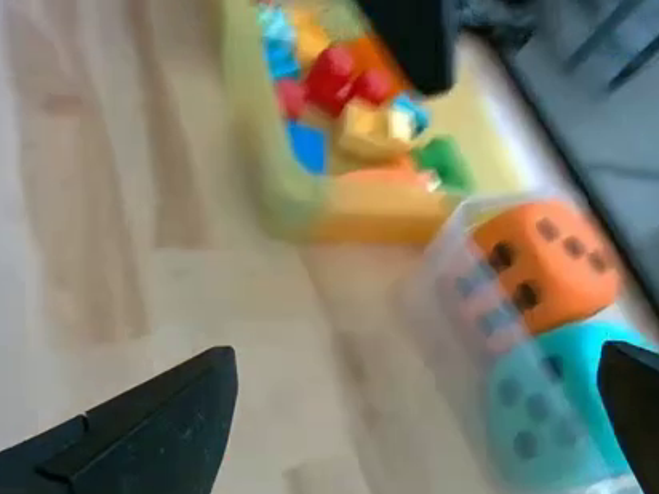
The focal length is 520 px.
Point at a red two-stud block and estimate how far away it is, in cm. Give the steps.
Pixel: (331, 71)
Endpoints: (316, 104), (350, 53)
Size in the image = sqrt((350 - 316)**2 + (104 - 53)**2) = 61 px
Real size ~ 4.5 cm
Depth = focal length * real size / size in the image = 520 * 4.5 / 61 = 38.4 cm
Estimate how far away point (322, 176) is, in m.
0.302
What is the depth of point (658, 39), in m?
3.267
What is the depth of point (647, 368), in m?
0.091
